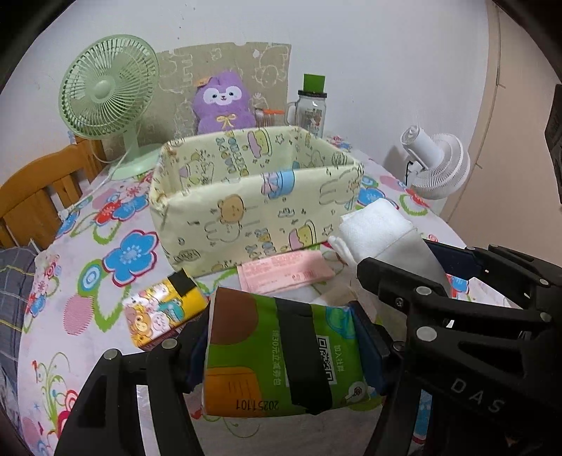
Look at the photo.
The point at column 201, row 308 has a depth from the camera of 0.159 m.
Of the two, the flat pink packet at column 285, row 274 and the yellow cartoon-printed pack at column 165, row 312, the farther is the flat pink packet.
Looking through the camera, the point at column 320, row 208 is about 0.202 m away.
